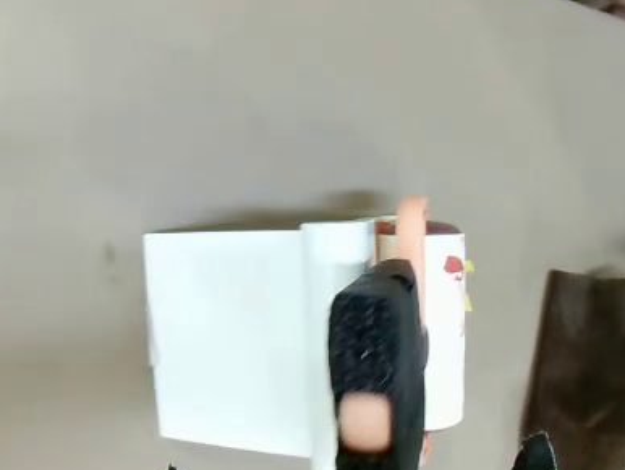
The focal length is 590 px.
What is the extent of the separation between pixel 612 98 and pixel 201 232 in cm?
35.1

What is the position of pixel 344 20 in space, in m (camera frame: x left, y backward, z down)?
(-0.018, -0.315, -0.120)

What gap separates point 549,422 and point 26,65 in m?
0.399

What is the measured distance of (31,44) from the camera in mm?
244

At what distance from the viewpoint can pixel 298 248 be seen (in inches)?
9.44

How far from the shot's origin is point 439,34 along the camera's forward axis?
343 millimetres

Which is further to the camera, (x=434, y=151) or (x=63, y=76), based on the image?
(x=434, y=151)

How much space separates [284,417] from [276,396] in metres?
0.010

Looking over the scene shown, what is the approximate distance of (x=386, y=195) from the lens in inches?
13.02

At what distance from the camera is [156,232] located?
273mm

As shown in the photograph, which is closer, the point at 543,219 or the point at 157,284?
the point at 157,284

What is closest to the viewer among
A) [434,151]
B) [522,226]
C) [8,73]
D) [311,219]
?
[8,73]

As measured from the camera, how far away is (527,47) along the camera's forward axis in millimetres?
377

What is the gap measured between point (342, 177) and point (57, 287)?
158mm

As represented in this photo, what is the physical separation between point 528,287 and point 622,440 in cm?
13.9

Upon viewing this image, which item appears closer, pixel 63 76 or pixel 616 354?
pixel 63 76

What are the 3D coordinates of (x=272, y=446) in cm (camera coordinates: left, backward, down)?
(1.8, -25.1, 9.4)

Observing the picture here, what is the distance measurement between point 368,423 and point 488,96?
26.8 centimetres

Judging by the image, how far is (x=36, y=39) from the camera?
0.803 ft

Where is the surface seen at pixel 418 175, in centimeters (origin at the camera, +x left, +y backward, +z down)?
(-6.2, -34.0, -3.5)

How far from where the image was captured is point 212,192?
287 millimetres

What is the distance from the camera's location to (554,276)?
15.40 inches

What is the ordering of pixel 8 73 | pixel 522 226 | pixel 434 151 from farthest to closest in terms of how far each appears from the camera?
pixel 522 226
pixel 434 151
pixel 8 73
